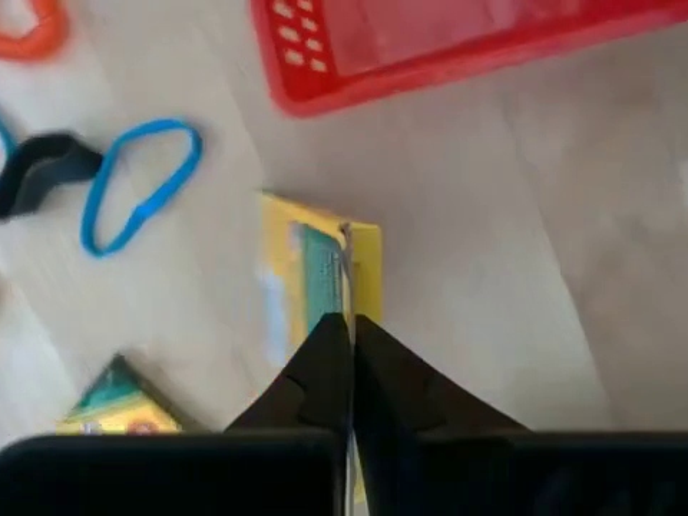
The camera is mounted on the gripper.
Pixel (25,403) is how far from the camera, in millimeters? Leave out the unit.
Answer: 236
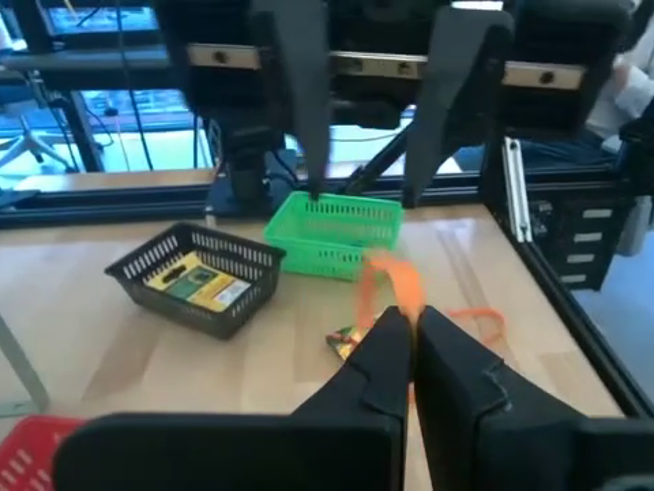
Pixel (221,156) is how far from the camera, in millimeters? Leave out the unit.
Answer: 598
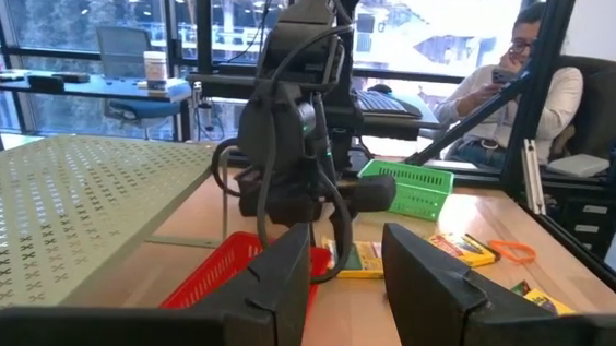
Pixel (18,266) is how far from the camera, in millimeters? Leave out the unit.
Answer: 193
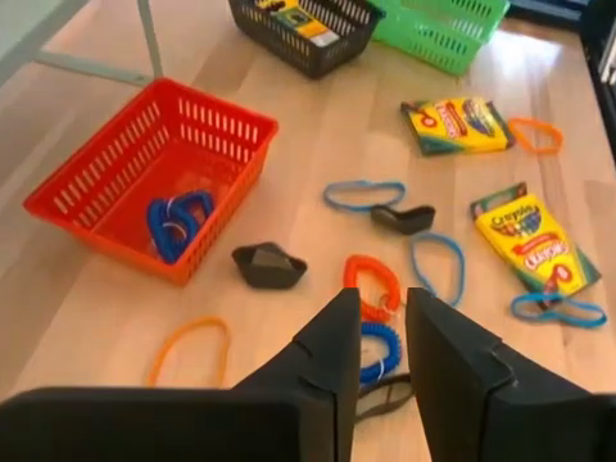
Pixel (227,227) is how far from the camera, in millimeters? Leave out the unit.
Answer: 350
